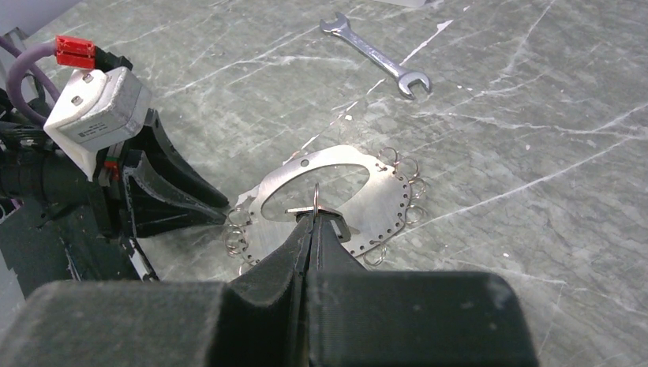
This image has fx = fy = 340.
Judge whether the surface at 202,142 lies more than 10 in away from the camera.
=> Yes.
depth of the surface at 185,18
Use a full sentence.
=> From the lens, the surface at 185,18 is about 49.7 cm away.
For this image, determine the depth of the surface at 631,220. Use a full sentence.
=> Measured from the camera, the surface at 631,220 is 27.6 cm away.
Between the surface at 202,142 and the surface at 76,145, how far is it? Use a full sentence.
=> Measured in 3D, the distance from the surface at 76,145 to the surface at 202,142 is 18.8 cm.
